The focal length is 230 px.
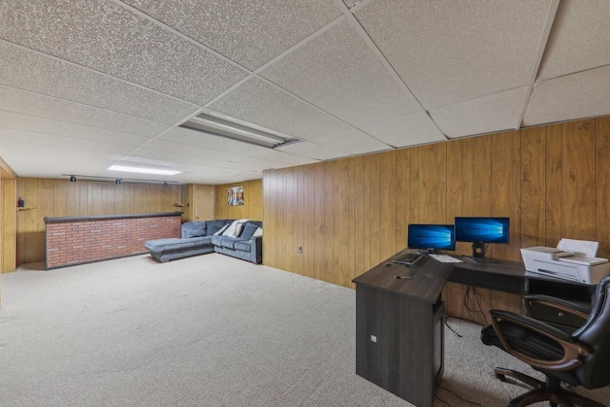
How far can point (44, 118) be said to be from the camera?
74.5 inches

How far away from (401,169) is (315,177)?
62.0 inches

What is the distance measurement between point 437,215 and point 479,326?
132 cm

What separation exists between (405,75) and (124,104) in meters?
1.98

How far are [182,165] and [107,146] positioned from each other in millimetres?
1512

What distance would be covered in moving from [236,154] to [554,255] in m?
3.73

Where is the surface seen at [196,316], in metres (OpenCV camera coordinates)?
(-1.37, 1.42, 2.85)

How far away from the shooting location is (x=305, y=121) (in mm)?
2136

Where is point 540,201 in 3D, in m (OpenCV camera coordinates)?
(2.43, -0.02, 2.35)

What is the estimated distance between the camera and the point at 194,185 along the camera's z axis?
297 inches

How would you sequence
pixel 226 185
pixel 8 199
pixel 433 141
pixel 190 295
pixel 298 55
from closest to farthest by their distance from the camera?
pixel 298 55
pixel 433 141
pixel 190 295
pixel 8 199
pixel 226 185

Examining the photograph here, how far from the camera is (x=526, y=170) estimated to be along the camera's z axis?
242 cm

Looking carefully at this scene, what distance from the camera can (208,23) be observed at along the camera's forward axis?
38.2 inches

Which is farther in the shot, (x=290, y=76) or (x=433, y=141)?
(x=433, y=141)

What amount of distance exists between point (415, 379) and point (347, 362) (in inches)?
23.2

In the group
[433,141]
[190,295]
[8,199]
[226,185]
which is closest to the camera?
[433,141]

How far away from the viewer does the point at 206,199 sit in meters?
7.91

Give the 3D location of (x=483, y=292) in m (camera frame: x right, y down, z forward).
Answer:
(2.05, 1.03, 2.62)

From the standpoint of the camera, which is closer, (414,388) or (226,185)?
(414,388)

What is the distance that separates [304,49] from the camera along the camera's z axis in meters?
1.14

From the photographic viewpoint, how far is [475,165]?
269 cm

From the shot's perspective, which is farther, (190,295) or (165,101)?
(190,295)

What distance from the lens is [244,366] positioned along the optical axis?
1.95m
